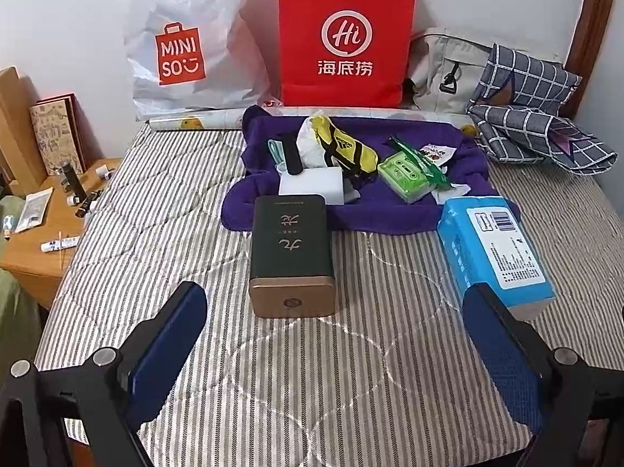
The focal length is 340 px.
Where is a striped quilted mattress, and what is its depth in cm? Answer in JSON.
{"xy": [286, 388], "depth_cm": 27.9}
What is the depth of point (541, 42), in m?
0.66
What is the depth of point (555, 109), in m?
0.62
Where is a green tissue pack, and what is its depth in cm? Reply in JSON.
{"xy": [404, 185], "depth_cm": 44.6}
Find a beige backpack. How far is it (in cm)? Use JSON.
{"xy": [443, 64], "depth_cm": 59.0}
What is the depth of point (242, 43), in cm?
51.0
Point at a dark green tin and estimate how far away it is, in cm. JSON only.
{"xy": [292, 256], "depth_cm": 31.5}
